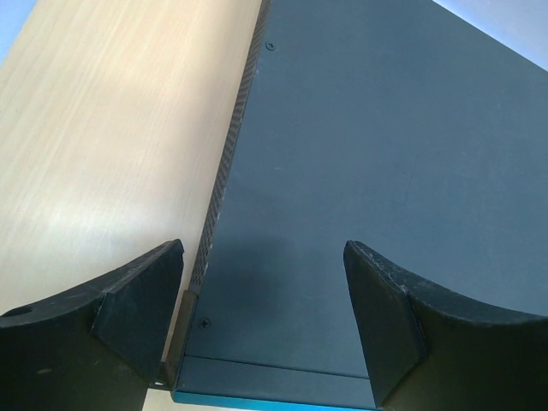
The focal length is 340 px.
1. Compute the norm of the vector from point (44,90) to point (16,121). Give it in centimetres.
About 2.3 centimetres
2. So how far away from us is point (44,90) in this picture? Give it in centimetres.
About 18.5 centimetres
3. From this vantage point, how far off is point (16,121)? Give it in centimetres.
About 17.8 centimetres
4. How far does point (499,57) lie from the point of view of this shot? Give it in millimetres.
About 271 millimetres
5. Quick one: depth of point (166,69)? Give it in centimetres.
About 21.3 centimetres
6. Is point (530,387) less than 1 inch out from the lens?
No
